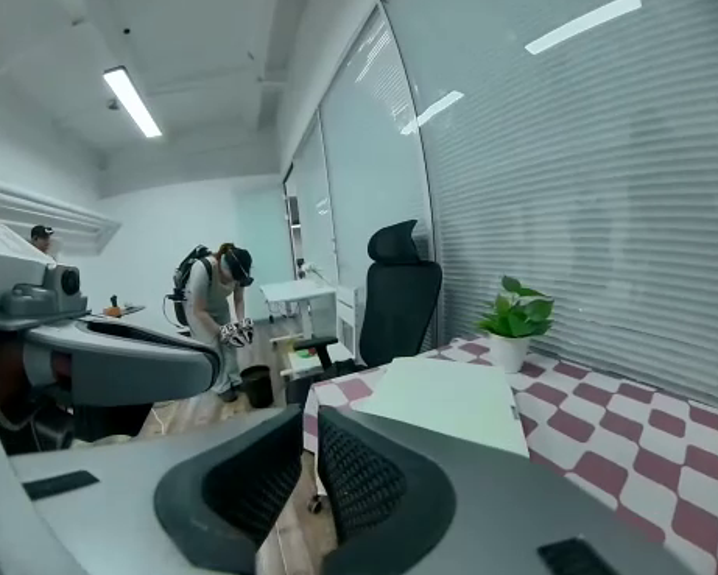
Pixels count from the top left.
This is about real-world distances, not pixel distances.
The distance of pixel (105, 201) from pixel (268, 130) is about three hundred eleven centimetres.
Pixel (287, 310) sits three hundred two centimetres from the camera.
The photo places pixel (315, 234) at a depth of two hundred forty-eight centimetres.
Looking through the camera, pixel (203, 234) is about three hundred seventeen centimetres away.
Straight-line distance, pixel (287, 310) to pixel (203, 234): one hundred ninety-one centimetres.
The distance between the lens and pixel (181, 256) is three hundred four centimetres.
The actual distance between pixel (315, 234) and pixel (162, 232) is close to two hundred sixty-six centimetres.
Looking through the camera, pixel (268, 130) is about three hundred forty-two centimetres away.
